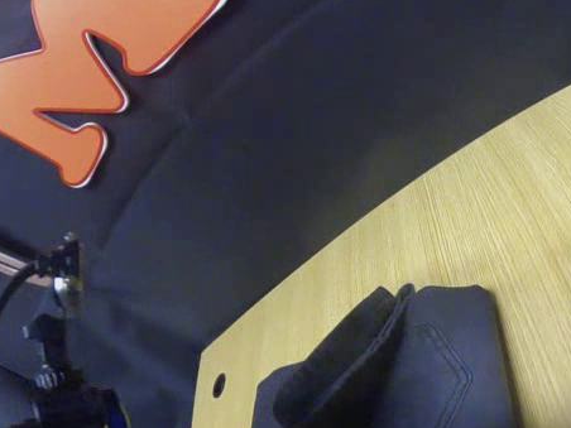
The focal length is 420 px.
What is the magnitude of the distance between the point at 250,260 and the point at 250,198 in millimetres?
152

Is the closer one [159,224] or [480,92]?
[480,92]

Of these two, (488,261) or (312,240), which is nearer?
(488,261)

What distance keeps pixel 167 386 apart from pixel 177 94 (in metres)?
0.875

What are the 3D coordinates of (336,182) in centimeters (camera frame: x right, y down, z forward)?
(6.9, -4.9, 55.8)

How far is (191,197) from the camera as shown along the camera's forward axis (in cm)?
57.2

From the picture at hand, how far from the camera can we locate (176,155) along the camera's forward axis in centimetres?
51.5

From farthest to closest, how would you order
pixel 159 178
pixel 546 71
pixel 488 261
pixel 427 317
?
1. pixel 159 178
2. pixel 546 71
3. pixel 488 261
4. pixel 427 317

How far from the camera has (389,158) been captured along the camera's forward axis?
52.7 centimetres

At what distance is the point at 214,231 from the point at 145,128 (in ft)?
0.729

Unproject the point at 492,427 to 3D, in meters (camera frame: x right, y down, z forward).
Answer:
(0.123, 0.154, 0.196)

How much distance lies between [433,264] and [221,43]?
36.6 cm

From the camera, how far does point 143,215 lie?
59.1cm

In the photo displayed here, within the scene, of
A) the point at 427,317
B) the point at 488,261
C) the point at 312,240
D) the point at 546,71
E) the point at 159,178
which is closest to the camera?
the point at 427,317

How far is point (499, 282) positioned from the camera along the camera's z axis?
1.032 ft

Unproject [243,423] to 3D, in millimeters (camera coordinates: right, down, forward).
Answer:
(-99, 372, 588)

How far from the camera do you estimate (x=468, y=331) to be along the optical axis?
26.2 centimetres

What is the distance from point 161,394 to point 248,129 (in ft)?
2.883

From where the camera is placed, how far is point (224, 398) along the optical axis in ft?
2.315

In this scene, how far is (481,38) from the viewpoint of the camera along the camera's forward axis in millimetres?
385

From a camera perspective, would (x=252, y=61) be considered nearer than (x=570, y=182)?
No

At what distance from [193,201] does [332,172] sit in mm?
201

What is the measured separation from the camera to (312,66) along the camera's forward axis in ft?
1.405
